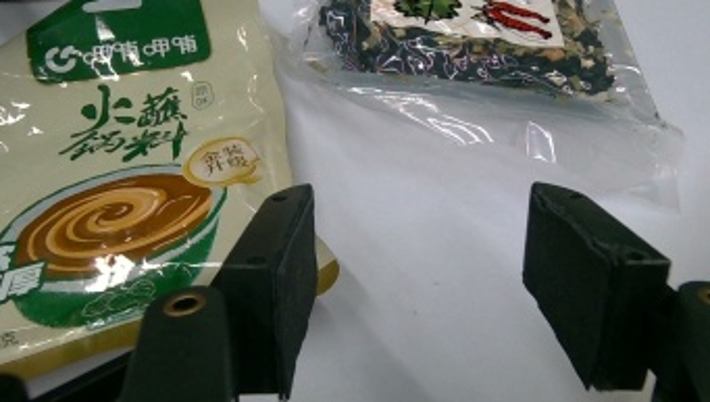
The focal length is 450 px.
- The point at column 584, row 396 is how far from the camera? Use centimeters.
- 13.7 centimeters.
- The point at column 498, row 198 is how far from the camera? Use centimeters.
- 18.1 centimeters.
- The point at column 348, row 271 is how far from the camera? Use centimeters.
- 16.1 centimeters.
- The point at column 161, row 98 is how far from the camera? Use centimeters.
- 20.0 centimeters.
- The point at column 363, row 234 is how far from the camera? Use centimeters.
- 17.0 centimeters.
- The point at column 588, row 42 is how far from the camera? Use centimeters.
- 22.3 centimeters.
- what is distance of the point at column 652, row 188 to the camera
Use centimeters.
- 18.5 centimeters.
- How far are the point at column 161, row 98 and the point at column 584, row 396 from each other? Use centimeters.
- 19.7 centimeters.
